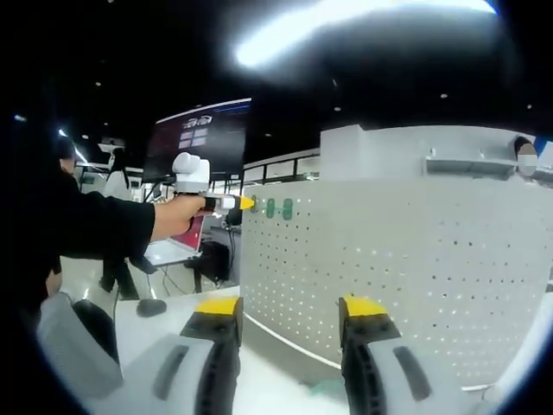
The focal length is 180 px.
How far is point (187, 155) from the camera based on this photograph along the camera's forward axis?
0.286 meters

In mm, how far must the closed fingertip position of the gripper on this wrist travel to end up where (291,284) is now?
247

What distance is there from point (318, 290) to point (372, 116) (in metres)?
2.895

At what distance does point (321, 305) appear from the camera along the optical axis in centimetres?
30.4

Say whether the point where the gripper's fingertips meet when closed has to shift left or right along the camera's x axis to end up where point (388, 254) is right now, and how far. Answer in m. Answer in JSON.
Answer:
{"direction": "right", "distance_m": 0.139}

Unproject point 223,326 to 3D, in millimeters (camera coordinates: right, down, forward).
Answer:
(-32, 57, 74)

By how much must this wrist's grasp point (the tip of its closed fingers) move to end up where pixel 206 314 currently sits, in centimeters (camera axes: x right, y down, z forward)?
(-5.6, 0.2, -4.5)

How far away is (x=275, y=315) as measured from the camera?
0.384m

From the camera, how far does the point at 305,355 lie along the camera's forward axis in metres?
0.304

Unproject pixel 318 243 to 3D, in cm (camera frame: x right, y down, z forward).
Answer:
(5.6, 5.7, 32.1)

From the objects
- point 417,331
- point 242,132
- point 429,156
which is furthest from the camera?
point 429,156

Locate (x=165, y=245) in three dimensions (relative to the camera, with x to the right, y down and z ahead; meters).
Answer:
(-0.584, 0.164, 0.727)

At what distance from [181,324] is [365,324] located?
0.488m

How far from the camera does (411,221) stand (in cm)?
21.5

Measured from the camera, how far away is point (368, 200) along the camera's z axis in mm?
264

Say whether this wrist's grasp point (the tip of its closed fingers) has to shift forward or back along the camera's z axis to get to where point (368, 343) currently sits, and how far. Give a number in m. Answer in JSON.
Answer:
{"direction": "back", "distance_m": 0.077}

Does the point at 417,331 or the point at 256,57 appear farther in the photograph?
the point at 256,57

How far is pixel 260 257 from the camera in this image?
1.390 feet

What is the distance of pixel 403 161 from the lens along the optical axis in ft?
7.243

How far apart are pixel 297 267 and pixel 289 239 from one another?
60 mm

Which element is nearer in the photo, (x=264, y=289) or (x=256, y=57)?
(x=264, y=289)

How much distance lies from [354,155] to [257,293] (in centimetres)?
269.8

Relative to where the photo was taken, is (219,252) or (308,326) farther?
(219,252)

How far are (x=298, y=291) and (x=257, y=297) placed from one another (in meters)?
0.146

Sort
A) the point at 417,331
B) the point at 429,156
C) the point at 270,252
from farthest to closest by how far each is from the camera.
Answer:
the point at 429,156
the point at 270,252
the point at 417,331

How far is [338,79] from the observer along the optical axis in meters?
1.853

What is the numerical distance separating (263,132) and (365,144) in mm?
1993
